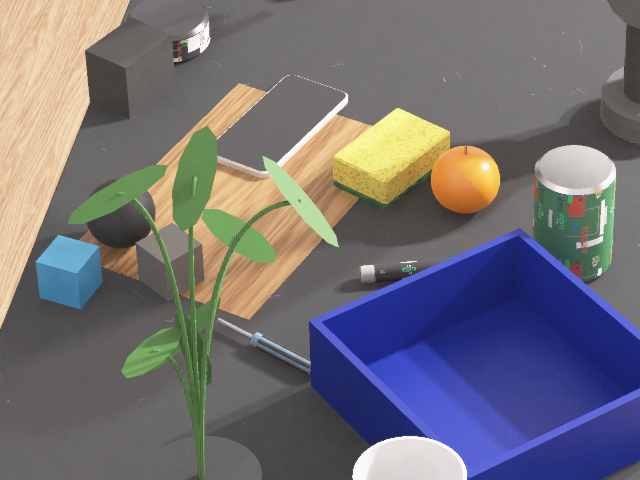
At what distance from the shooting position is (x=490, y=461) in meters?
2.216

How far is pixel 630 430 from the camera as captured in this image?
229.2 centimetres

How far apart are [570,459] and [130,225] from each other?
0.505 meters

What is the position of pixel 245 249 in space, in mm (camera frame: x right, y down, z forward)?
(-60, 8, 2170)

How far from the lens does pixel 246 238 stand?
218.0 cm

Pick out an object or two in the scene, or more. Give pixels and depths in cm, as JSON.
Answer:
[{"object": "screwdriver", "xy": [273, 349], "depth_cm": 243.0}, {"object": "block", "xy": [178, 258], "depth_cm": 248.5}]

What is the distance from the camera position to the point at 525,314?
2.473 meters

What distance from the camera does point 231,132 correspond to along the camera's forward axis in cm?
269.3

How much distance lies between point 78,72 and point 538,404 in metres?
1.624

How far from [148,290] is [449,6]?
54.9 cm

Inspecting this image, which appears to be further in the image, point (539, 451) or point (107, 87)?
point (107, 87)

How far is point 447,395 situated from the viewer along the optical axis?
94.07 inches

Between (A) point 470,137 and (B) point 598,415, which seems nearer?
(B) point 598,415

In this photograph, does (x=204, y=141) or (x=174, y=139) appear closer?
(x=204, y=141)

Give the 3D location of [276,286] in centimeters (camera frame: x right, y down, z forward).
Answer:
(-4.0, 4.3, 251.7)

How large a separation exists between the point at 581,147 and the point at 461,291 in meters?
0.179

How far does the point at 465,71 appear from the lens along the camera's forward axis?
2780 mm

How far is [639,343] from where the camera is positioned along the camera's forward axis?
2332mm
